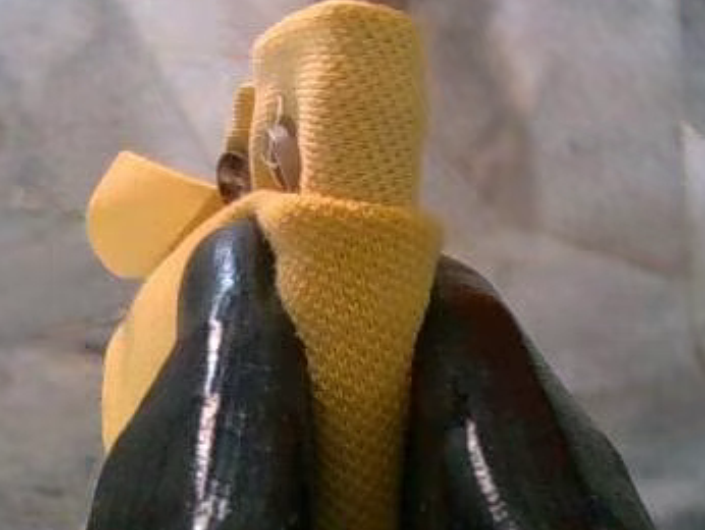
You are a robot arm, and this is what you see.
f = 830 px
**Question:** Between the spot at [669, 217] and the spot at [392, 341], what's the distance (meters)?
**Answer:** 0.741 meters

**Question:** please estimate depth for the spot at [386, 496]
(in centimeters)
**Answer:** 7.1 centimeters

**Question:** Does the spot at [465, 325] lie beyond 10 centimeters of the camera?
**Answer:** No

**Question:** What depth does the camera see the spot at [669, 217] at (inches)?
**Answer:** 29.8 inches

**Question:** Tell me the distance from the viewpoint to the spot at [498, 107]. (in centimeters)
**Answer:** 77.9 centimeters

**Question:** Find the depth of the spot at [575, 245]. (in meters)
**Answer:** 0.745 meters

